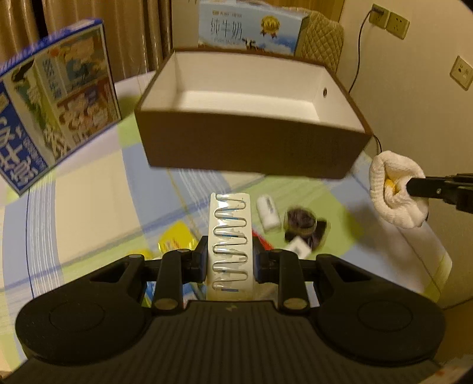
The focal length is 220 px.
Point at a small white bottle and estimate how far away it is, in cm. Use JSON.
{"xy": [268, 212], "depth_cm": 30.1}
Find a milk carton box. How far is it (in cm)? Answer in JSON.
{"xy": [251, 29], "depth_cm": 42.8}
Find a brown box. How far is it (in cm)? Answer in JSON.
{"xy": [251, 145], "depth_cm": 30.5}
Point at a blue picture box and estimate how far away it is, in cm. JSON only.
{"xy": [56, 118], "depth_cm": 27.9}
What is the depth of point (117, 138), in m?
0.385
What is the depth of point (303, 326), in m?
0.052
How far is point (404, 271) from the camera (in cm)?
27.7
